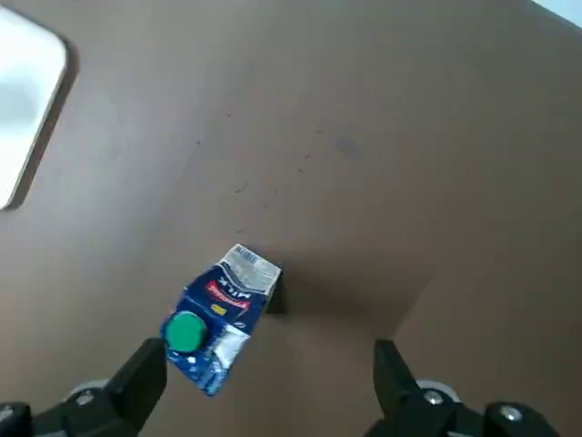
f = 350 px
Determine whether the toppled milk carton seen at (x=211, y=323) is narrower than 3.7 centimetres.
no
